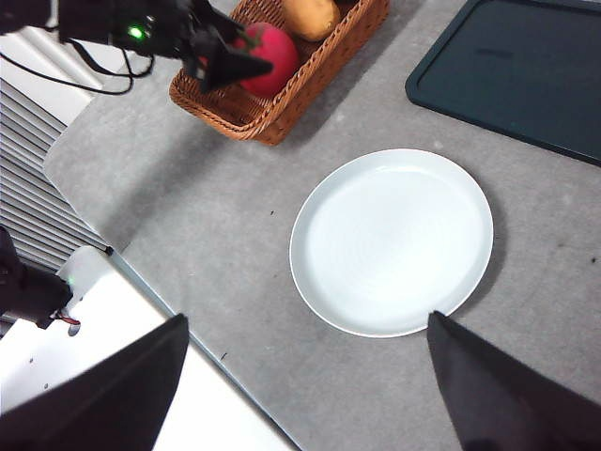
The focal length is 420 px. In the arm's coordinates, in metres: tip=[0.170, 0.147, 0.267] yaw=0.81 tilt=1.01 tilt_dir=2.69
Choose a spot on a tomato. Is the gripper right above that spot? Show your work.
Tomato: at (273, 58)
Where the gripper would land: (453, 429)
Gap right in the picture: about -0.117 m
Gap up in the picture: about 0.376 m
Picture right, in the arm's axes = (cos(yaw), sin(yaw)) = (cos(0.81), sin(0.81)) = (0.689, 0.724)
Picture up, in the arm's axes = (-sin(yaw), cos(yaw)) = (-0.724, 0.689)
Move = gap right * picture right + gap up * picture up = -0.117 * (0.689, 0.724) + 0.376 * (-0.724, 0.689) = (-0.353, 0.174) m
Target = tip + move = (0.170, 0.147) + (-0.353, 0.174) = (-0.183, 0.321) m
Distance to move = sqrt((-0.353)^2 + 0.174^2) = 0.394 m
Lined up (within 0.02 m)? 0.394 >= 0.02, so no
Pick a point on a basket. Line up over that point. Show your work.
Basket: at (273, 113)
Where the gripper would land: (453, 429)
Gap right in the picture: about -0.121 m
Gap up in the picture: about 0.304 m
Picture right, in the arm's axes = (cos(yaw), sin(yaw)) = (cos(0.81), sin(0.81)) = (0.689, 0.724)
Picture up, in the arm's axes = (-sin(yaw), cos(yaw)) = (-0.724, 0.689)
Move = gap right * picture right + gap up * picture up = -0.121 * (0.689, 0.724) + 0.304 * (-0.724, 0.689) = (-0.303, 0.122) m
Target = tip + move = (0.170, 0.147) + (-0.303, 0.122) = (-0.133, 0.269) m
Distance to move = sqrt((-0.303)^2 + 0.122^2) = 0.327 m
Lined up already (within 0.02 m)? 0.327 >= 0.02, so no
